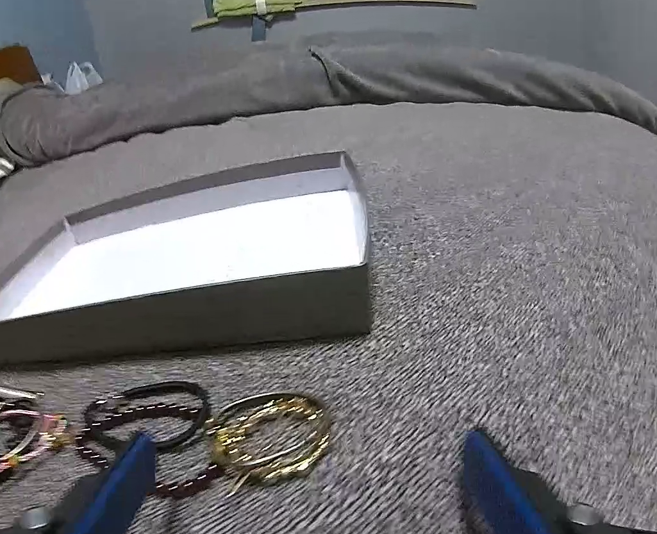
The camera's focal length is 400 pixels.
How far is the point at (245, 501) from me, looking through this camera? Report lengths in cm.
Answer: 11.4 centimetres
How far does the point at (472, 499) lie from the point of view of this shot? Report lengths in cm.
Answer: 10.5 centimetres
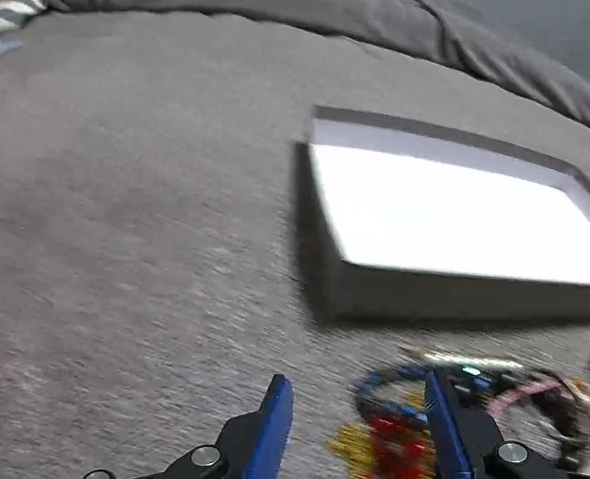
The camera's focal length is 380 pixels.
How far is the point at (288, 456) from me, looking through this camera? Report lengths in cm.
Answer: 12.2 centimetres
How far does the point at (270, 219) lie from the point of view of this shot? Report lengths in cm.
Answer: 23.6 centimetres
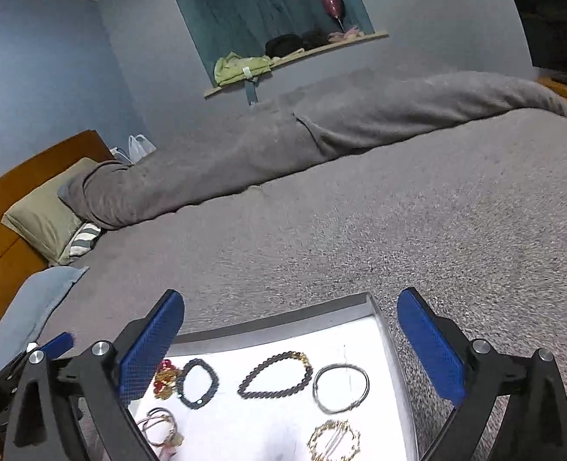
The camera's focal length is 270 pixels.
How far is the point at (315, 426) from me, looking through this camera? Report lengths in cm.
Answer: 16.6 centimetres
How far does the point at (350, 337) lie from the point of view of this shot? Report lengths in cm.
Answer: 22.5 centimetres
